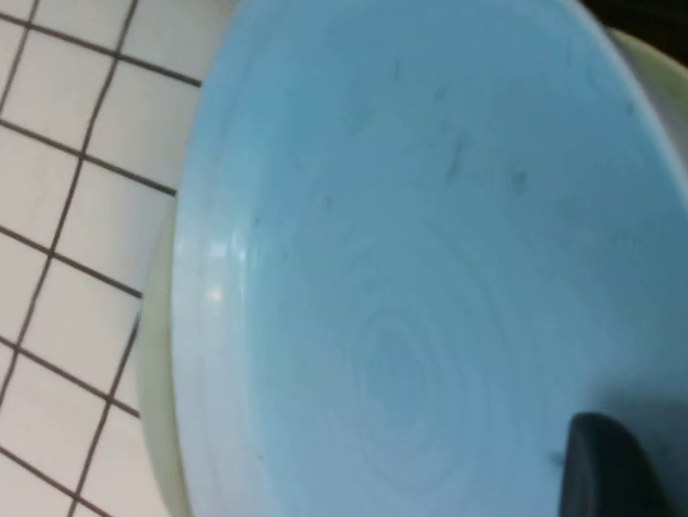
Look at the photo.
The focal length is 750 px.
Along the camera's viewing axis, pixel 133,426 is 13 inches out.
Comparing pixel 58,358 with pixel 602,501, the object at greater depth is pixel 58,358.
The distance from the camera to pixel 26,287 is 14 inches.
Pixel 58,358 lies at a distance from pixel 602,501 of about 12 inches.
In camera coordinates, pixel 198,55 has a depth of 13 inches.
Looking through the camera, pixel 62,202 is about 14 inches away.
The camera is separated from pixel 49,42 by 14 inches.
